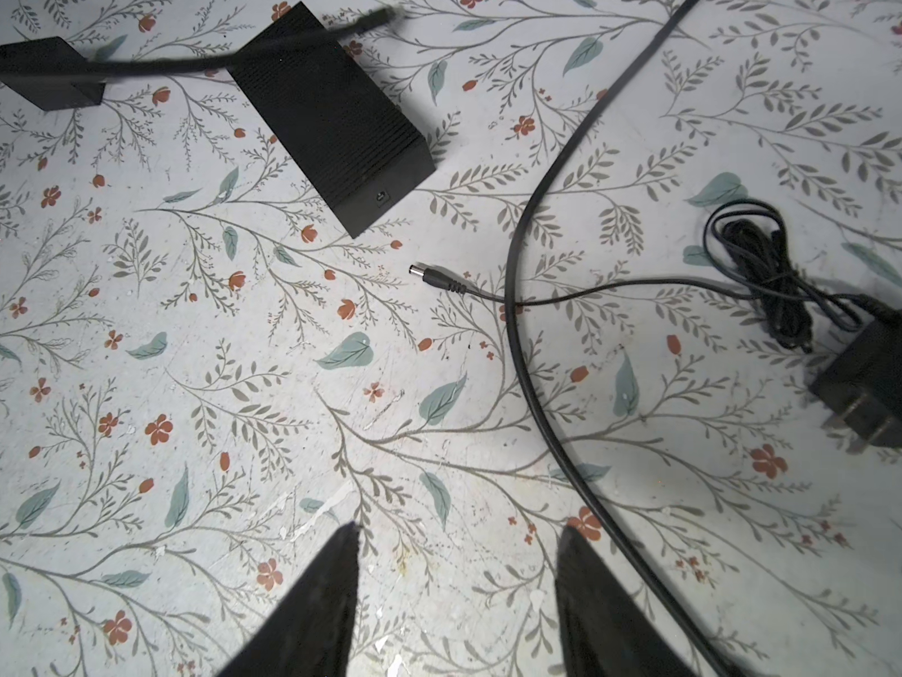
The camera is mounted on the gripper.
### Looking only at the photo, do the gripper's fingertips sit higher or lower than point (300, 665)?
higher

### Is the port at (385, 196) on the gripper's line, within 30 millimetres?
no

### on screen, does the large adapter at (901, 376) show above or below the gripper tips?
above

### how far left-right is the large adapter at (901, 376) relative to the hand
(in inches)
right by 7.3 inches

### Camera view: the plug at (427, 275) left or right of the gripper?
left

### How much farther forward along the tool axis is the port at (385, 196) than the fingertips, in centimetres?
17.4 centimetres

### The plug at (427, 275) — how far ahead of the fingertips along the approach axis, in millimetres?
144 millimetres

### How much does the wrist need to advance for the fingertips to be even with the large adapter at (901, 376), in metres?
0.069 metres

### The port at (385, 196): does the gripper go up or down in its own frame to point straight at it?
up

